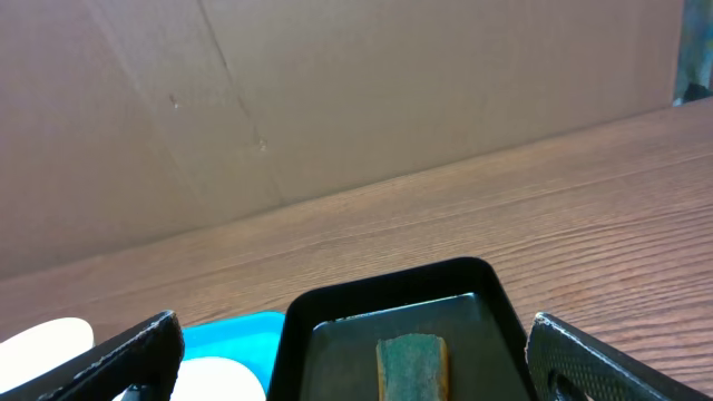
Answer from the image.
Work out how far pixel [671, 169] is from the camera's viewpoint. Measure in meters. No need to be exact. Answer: 0.42 meters
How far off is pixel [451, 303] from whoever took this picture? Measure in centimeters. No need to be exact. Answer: 33 centimeters
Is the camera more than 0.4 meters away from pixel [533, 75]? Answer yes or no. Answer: yes
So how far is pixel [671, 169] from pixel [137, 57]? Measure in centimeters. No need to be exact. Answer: 73 centimeters
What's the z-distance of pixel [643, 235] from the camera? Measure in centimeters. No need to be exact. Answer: 34 centimeters
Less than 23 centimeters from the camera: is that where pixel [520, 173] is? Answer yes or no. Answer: no
